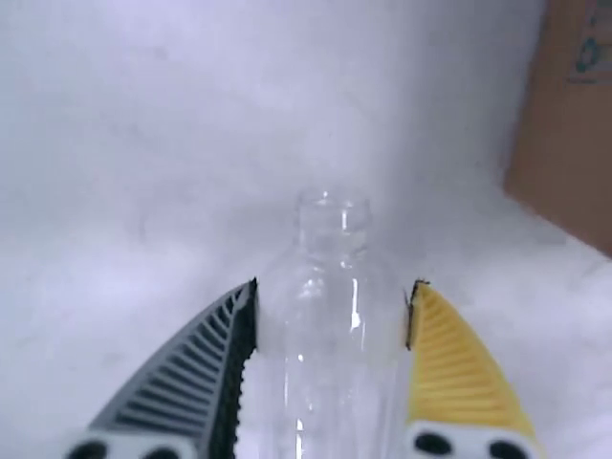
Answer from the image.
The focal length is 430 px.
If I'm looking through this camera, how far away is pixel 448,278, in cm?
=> 15.1cm
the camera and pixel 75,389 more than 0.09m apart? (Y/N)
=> Y
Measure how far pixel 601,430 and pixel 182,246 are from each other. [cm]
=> 17.5cm
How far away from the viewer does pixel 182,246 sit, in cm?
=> 14.4cm
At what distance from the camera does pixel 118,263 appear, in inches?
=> 5.7in
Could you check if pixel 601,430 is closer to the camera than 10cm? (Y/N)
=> N
